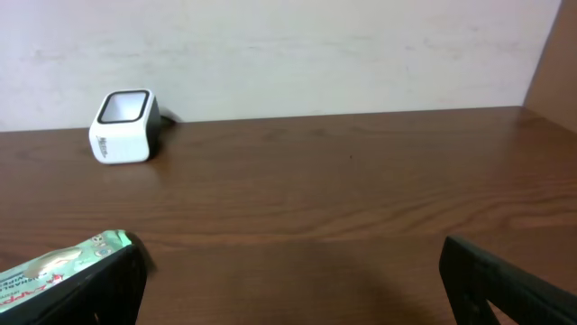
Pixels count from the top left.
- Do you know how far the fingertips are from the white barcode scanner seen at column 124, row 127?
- about 428 mm
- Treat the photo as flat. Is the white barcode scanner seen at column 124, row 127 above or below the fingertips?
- above
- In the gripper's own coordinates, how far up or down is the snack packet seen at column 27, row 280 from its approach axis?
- down by 124 mm
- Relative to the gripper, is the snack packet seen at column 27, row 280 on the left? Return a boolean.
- true
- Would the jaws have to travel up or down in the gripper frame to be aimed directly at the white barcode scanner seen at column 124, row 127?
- down
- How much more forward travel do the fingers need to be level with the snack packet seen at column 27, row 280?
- about 109 mm
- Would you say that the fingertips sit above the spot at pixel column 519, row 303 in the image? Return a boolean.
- true
